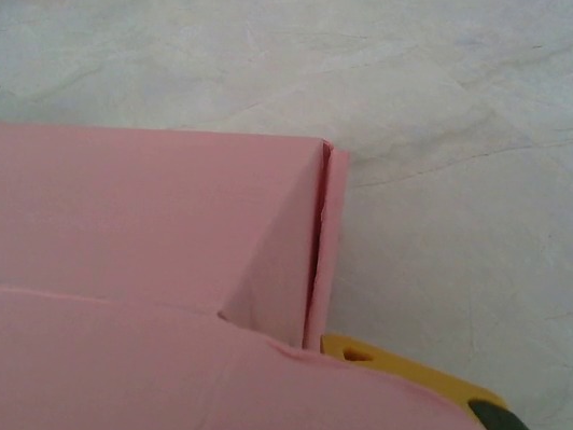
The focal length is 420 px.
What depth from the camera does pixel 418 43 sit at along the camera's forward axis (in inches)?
8.82

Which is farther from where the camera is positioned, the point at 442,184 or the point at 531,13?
the point at 531,13

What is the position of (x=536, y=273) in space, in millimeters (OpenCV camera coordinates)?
(90, 21, 151)

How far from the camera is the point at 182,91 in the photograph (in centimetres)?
22.5

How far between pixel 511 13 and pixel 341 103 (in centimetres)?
11.7

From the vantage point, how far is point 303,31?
0.241 m

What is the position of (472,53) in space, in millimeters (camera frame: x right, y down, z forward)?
(97, -84, 215)

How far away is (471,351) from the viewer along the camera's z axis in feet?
0.459

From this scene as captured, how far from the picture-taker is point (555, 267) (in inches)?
5.95

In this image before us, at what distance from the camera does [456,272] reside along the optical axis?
6.10 inches

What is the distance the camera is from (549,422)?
127 mm

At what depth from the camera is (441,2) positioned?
9.48 inches

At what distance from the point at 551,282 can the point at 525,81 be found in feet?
0.347

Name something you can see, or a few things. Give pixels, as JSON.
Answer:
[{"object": "box", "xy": [139, 220]}]

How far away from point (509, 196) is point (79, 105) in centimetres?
21.9

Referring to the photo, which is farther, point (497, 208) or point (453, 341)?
point (497, 208)

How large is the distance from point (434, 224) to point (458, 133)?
0.051 metres

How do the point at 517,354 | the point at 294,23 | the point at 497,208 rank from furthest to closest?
the point at 294,23 → the point at 497,208 → the point at 517,354
